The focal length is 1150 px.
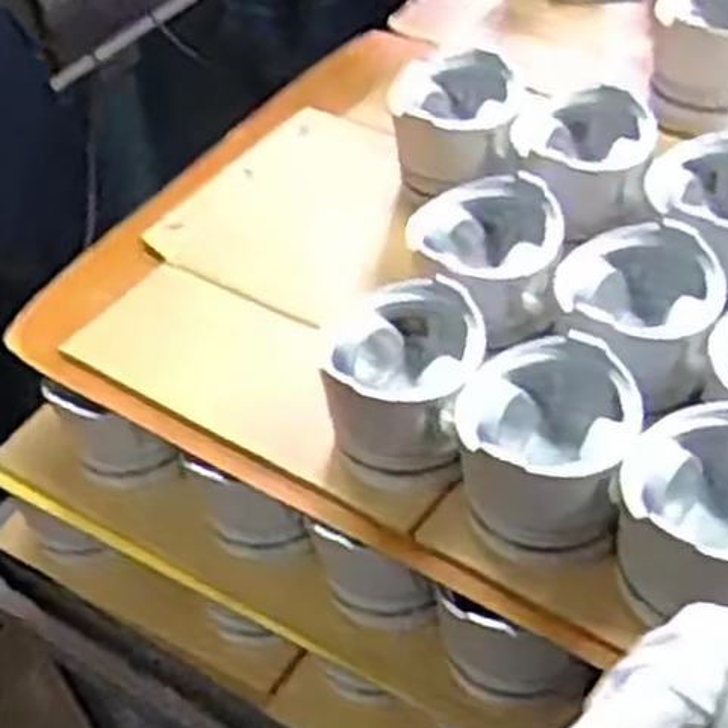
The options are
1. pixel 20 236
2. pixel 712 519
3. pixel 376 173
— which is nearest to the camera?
pixel 712 519

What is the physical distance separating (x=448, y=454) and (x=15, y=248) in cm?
57.7

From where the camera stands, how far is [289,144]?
1016 millimetres

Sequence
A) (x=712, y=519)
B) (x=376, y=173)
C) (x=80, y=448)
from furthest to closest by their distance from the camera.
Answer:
(x=376, y=173), (x=80, y=448), (x=712, y=519)

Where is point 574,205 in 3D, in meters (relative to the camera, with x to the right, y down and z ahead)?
(0.151, -0.114, 0.816)

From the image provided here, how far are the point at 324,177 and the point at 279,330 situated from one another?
0.678 ft

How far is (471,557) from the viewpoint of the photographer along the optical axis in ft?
2.223

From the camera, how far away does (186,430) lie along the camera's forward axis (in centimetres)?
79.3

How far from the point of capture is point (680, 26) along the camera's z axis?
2.962ft

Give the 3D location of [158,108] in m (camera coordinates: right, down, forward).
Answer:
(-0.288, -0.360, 1.644)

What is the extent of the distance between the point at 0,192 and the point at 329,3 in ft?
1.708

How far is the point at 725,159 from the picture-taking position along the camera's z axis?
0.799 meters

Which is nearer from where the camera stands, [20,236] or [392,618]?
[392,618]

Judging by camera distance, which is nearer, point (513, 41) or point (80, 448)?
point (80, 448)

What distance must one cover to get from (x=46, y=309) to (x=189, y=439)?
19.2 centimetres

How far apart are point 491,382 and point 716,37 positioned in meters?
0.415

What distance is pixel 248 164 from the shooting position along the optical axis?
3.298 feet

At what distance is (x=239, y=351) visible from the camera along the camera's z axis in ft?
2.793

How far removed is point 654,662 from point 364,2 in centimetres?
116.7

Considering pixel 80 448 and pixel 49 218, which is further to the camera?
pixel 49 218

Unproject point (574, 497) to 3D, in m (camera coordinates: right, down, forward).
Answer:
(0.114, 0.072, 0.616)

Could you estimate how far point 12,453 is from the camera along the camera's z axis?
0.924 m

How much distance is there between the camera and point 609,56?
3.589 ft
